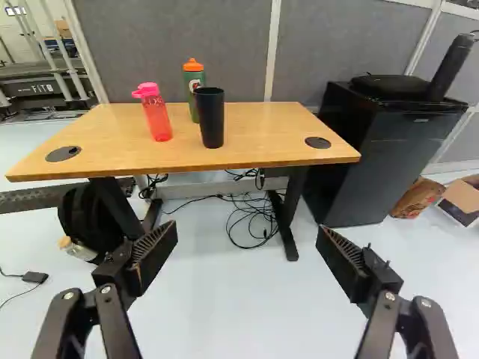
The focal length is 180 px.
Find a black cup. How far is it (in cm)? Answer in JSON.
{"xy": [208, 97], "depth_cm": 48.8}
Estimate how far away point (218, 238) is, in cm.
111.8
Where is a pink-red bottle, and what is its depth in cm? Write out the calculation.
Pixel: (148, 91)
Edge pixels: (146, 115), (166, 106)
Span in the image = sqrt((166 - 146)**2 + (115 - 106)**2) = 22 px
Actual span ~ 6.8 cm
Depth = focal length * actual span / span in the image = 180 * 6.8 / 22 = 55.6 cm
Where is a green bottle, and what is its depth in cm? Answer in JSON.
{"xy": [193, 70], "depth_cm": 63.1}
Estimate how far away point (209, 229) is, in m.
1.168
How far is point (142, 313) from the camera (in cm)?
81.3
